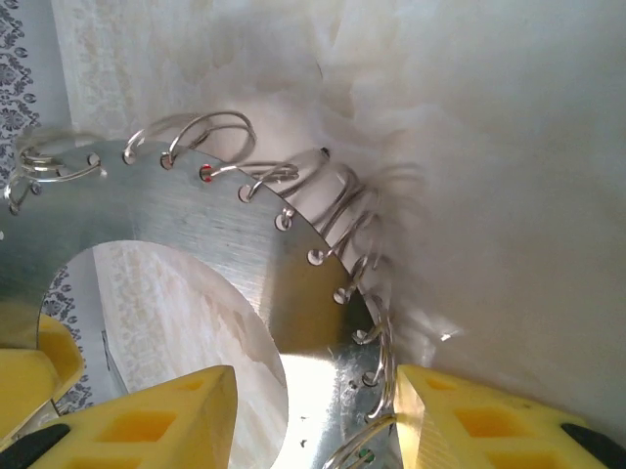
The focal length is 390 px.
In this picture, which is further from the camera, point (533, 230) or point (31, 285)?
point (31, 285)

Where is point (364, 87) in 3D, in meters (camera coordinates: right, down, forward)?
(0.013, -0.037, 0.094)

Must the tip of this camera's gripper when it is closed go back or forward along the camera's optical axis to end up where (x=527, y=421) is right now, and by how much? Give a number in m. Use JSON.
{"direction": "back", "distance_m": 0.029}

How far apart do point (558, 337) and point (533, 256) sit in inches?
0.59

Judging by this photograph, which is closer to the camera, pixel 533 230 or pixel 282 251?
pixel 533 230

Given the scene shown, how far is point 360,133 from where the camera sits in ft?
0.32

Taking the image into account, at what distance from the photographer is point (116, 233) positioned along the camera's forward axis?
106 millimetres

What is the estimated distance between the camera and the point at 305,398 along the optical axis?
0.10 meters

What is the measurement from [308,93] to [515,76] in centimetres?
6.0

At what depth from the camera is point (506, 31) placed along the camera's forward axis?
6.6 centimetres

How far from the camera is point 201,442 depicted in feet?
0.22

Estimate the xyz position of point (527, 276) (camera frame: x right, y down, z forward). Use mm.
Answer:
(40, 7, 71)

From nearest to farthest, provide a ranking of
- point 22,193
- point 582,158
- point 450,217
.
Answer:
point 582,158 → point 450,217 → point 22,193

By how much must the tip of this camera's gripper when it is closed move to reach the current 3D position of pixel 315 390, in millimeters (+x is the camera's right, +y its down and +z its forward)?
(0, 5, 8)

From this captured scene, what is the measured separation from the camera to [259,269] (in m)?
0.10

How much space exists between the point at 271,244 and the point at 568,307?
6.2 centimetres

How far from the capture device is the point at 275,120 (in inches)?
5.04

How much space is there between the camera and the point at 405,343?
0.10 metres

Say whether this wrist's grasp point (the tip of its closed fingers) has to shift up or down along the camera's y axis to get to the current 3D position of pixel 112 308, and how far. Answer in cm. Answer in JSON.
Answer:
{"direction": "down", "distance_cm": 5.9}

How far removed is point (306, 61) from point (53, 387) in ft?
0.43

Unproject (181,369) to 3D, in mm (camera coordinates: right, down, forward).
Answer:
(-97, 97, 283)

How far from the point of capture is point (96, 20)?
31.0 cm

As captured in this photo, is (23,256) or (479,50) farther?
(23,256)

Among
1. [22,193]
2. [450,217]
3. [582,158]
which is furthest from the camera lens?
[22,193]

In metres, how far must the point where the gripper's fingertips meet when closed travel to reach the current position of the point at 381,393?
0.02

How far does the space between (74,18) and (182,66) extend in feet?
0.98

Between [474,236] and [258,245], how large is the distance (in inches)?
1.96
